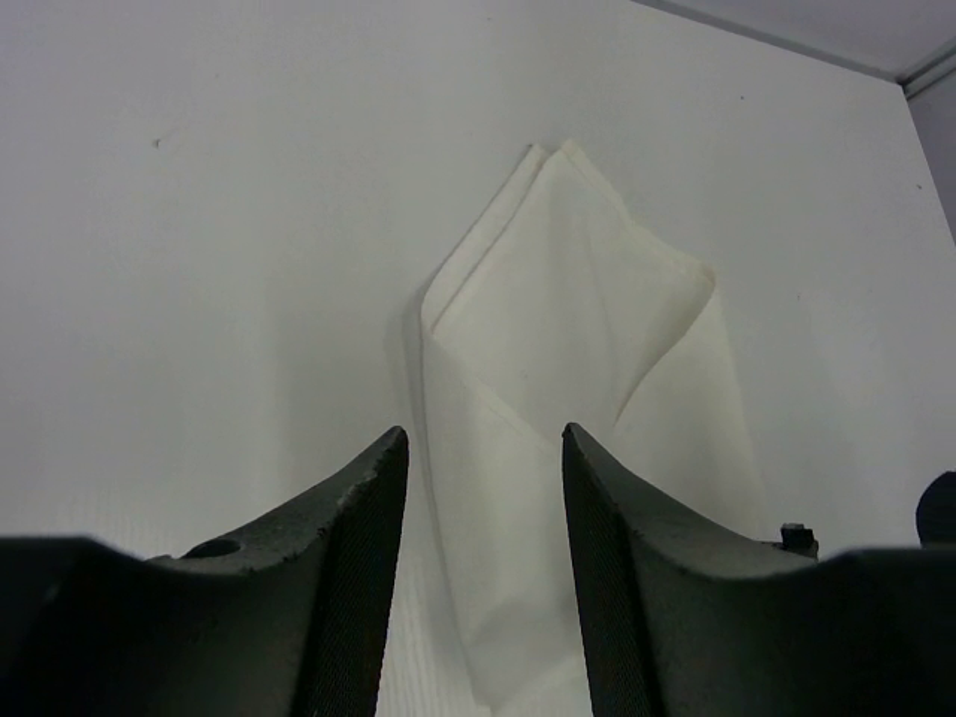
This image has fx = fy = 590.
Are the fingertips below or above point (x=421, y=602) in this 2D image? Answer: above
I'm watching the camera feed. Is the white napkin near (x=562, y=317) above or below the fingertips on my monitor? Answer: above
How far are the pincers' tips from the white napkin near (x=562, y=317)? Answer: about 25.3cm
